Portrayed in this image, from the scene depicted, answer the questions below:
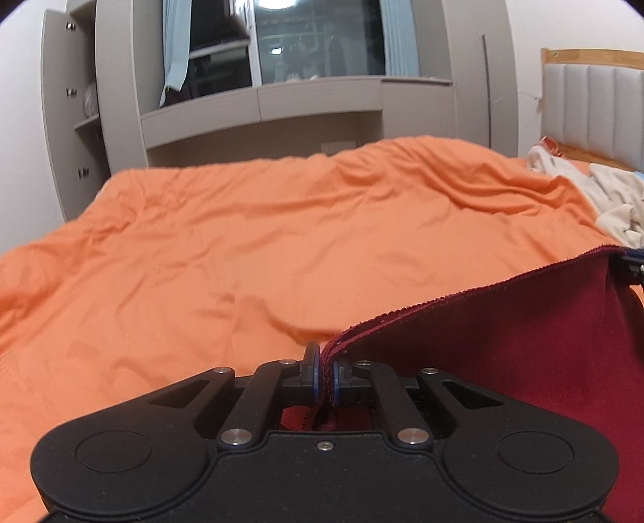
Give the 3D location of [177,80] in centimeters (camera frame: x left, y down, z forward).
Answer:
(91.7, -121.2, 137.4)

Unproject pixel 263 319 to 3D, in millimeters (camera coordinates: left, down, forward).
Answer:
(80, 51, 371)

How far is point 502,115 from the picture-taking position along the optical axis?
1.518 metres

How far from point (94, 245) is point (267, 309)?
0.604m

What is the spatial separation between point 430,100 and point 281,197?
131.4 centimetres

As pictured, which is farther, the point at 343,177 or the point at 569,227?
the point at 343,177

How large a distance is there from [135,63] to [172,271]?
1588 millimetres

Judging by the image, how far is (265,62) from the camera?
1.886 m

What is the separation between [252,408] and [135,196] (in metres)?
1.063

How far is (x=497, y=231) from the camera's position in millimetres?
541

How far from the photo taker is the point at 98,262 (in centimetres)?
56.1

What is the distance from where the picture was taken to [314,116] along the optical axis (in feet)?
5.141

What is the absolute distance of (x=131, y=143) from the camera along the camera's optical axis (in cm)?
133.8

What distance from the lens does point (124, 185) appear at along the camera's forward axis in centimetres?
85.8

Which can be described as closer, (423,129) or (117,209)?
(117,209)

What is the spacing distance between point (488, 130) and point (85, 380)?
2.169 m

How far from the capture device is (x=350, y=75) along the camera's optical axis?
6.745 ft

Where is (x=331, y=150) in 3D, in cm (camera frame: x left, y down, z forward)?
(-3.0, -79.3, 174.9)

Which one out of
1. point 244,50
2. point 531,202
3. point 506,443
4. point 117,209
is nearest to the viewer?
point 506,443

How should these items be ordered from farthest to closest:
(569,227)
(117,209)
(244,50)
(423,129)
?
(244,50)
(423,129)
(117,209)
(569,227)

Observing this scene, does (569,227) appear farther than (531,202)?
No

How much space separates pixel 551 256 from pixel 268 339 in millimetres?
483

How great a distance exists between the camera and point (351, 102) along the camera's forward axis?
1.441 meters
